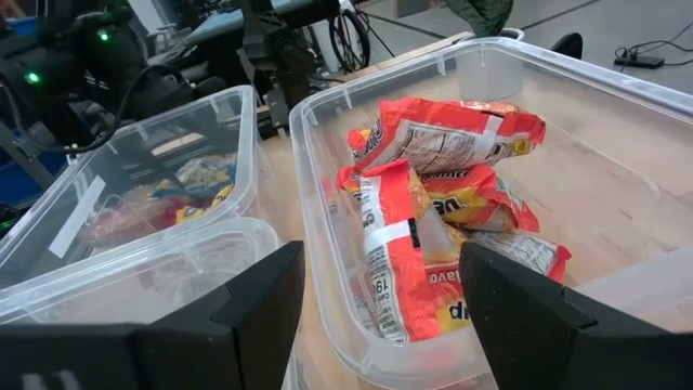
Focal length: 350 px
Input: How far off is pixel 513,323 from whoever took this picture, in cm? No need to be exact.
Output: Around 7 centimetres
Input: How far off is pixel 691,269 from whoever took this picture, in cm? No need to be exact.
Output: Around 12 centimetres
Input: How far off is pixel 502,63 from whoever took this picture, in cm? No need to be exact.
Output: Around 29 centimetres
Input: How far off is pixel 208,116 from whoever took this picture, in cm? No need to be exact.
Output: Around 43 centimetres
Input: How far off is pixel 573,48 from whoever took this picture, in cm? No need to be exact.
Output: Around 52 centimetres
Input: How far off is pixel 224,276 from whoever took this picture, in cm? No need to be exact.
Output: Around 22 centimetres
